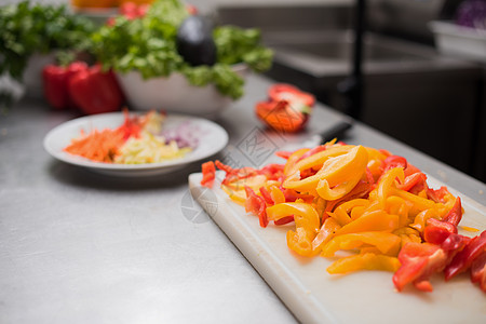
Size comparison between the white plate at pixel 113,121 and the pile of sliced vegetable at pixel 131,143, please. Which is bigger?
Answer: The white plate.
